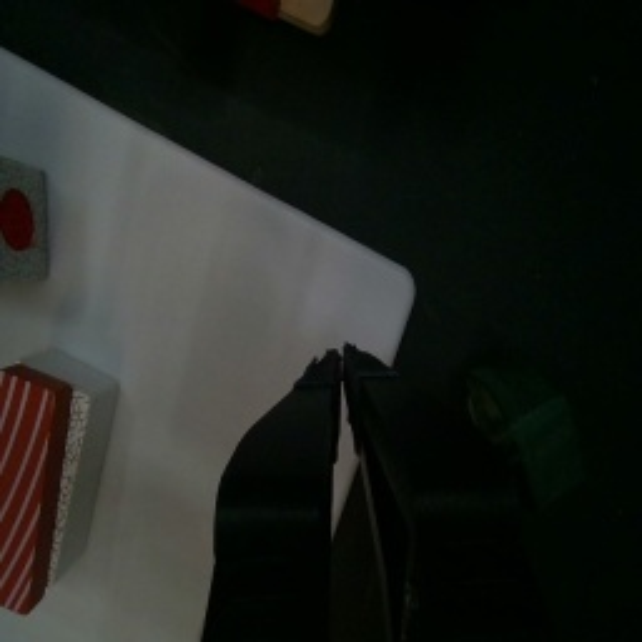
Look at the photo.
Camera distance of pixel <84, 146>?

about 19.2 cm

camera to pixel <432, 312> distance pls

about 18.3 cm

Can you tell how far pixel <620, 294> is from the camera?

about 17.4 cm

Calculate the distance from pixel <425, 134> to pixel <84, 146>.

about 16.4 cm

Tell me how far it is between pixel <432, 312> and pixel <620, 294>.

about 8.3 cm

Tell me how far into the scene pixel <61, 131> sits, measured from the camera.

about 19.2 cm

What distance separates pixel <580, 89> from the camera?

about 17.1 cm

